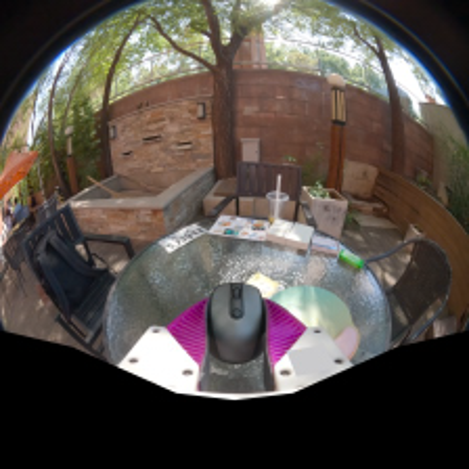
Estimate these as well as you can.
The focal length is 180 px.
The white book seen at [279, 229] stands 0.032 metres high.
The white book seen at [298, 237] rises 0.029 metres from the table.
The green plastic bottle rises 0.019 metres from the table.
